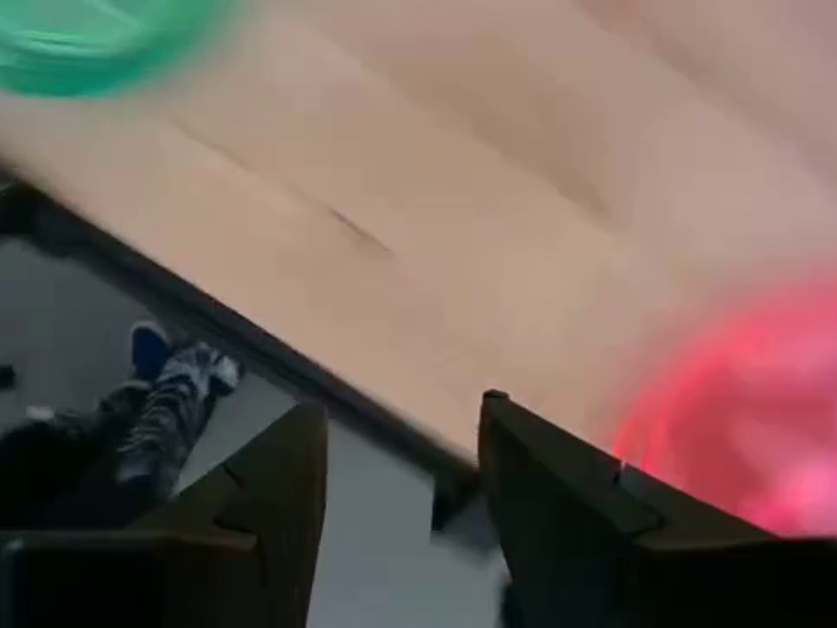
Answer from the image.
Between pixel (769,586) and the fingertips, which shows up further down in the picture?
pixel (769,586)
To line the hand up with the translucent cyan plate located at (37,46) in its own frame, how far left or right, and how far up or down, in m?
0.128 m left and 0.076 m up
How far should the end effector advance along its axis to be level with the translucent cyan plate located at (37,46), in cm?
13.0 cm
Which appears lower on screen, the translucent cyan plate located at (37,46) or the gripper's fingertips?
the gripper's fingertips
